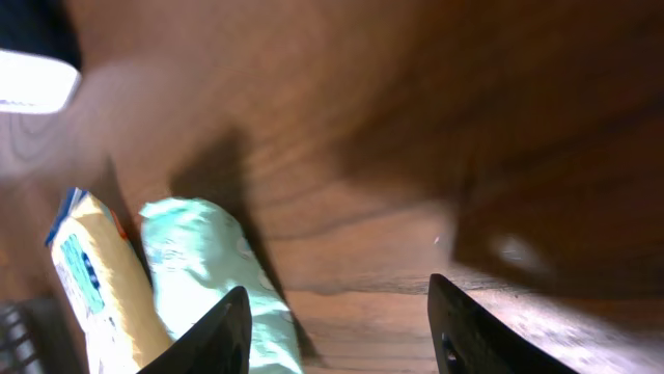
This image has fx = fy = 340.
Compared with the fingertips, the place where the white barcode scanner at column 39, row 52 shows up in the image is higher.
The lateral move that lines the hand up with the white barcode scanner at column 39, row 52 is 188 millimetres to the left.
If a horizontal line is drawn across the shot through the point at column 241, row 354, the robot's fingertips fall above it.
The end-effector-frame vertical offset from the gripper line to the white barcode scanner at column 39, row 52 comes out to 60 millimetres up.
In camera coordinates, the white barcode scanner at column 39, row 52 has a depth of 216 millimetres.
